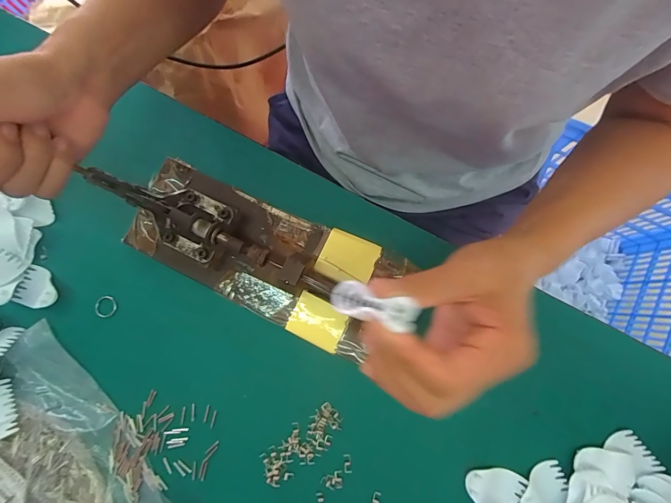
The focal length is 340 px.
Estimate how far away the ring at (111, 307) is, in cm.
33.7
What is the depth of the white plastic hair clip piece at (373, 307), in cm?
19.1
